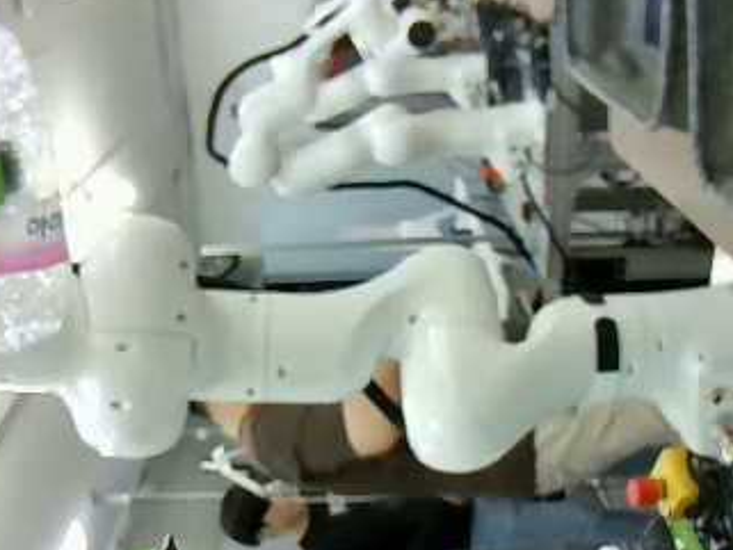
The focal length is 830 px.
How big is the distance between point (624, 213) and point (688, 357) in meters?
1.288

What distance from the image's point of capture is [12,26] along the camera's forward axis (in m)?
3.222

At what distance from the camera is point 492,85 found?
2.303 m

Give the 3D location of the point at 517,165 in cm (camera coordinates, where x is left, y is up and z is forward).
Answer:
(-35.7, 26.3, 196.2)

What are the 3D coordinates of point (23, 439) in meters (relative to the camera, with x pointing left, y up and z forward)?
(1.364, -0.637, 3.092)

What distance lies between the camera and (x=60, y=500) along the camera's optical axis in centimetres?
335.0

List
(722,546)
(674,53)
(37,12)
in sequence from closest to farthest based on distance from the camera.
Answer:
(674,53) → (722,546) → (37,12)

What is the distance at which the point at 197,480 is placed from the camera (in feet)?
14.290

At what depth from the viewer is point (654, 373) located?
32.15 inches

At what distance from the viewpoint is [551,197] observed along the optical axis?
5.957 feet

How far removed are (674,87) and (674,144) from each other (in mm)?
200

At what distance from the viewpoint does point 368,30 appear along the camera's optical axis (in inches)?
72.49

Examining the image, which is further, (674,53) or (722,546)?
(722,546)

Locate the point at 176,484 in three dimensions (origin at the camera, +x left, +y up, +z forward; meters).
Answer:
(1.018, -1.116, 4.307)

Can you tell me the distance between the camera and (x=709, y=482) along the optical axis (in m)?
0.932

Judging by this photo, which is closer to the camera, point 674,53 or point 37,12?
point 674,53

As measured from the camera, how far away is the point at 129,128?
471.2 centimetres

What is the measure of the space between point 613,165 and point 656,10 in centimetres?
113.4

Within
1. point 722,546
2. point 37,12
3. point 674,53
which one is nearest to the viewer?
point 674,53

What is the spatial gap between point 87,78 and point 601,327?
3.832 meters

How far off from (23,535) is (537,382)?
9.089ft

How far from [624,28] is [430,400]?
0.422 metres
